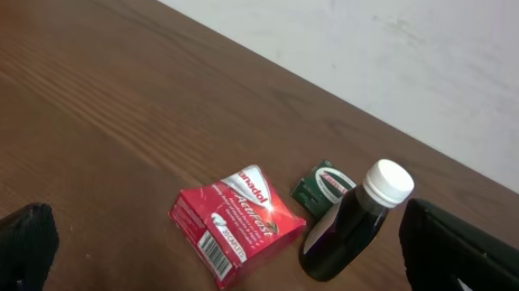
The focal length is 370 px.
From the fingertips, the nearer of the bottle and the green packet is the bottle.
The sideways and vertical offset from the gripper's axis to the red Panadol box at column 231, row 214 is 9 mm right and 130 mm down.
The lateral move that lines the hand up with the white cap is 119 mm right.
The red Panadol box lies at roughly 272 mm from the camera.
